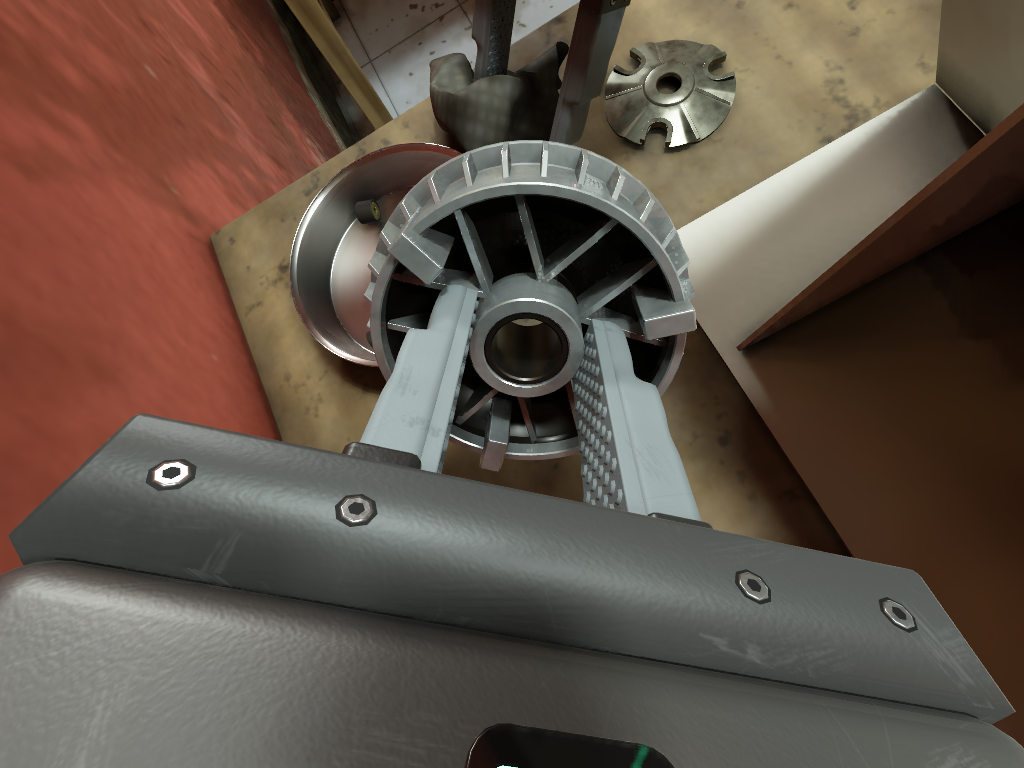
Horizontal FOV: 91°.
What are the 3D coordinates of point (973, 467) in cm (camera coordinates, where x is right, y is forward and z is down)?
(23.8, 25.9, 4.3)

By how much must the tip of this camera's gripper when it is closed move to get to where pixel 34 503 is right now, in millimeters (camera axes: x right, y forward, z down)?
(-187, 40, 61)

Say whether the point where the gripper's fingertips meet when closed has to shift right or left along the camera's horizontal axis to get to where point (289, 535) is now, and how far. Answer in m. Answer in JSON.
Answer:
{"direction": "left", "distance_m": 0.029}

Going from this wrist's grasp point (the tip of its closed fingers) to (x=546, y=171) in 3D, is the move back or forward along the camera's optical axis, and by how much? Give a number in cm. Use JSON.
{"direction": "back", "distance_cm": 2.6}

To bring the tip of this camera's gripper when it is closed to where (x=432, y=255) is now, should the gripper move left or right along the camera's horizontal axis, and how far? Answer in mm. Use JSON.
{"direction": "left", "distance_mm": 25}

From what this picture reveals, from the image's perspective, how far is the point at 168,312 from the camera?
318mm

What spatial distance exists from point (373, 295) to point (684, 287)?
0.298 ft

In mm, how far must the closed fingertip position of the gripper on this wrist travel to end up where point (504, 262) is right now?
23

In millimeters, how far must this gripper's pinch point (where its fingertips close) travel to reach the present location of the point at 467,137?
207

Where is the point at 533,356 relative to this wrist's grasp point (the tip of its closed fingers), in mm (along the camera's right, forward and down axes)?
(2, 8, 7)

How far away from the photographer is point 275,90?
2.826 feet

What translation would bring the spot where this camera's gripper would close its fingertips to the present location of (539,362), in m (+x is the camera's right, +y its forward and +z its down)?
(0.004, 0.004, 0.009)

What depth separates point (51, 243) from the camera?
261mm

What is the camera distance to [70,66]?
355 mm

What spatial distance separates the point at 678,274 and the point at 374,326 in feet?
0.285

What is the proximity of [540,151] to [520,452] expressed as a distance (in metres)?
0.093

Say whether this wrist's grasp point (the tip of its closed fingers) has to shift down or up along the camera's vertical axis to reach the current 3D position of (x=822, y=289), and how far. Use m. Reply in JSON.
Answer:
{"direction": "up", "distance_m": 0.029}

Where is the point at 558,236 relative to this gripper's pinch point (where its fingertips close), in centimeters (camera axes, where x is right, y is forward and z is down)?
(0.9, -0.6, -2.7)

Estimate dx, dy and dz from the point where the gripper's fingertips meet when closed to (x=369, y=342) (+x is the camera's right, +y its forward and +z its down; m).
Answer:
(-0.096, 0.169, -0.011)

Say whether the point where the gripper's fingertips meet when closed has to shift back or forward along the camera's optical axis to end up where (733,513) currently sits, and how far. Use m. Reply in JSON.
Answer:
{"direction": "forward", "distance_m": 0.130}
